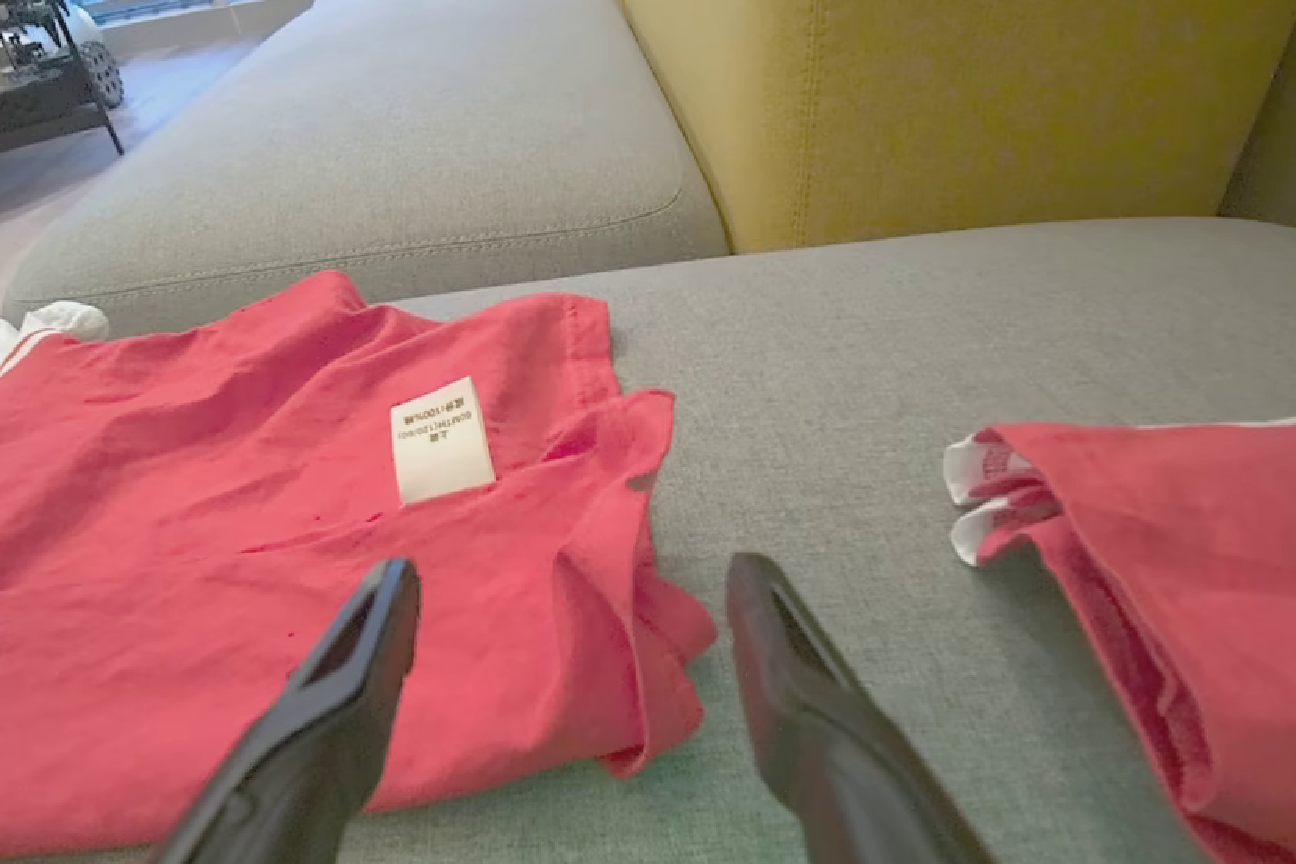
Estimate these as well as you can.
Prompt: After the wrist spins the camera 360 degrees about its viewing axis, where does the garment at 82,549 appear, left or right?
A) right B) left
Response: B

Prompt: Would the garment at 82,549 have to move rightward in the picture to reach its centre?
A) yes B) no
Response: A

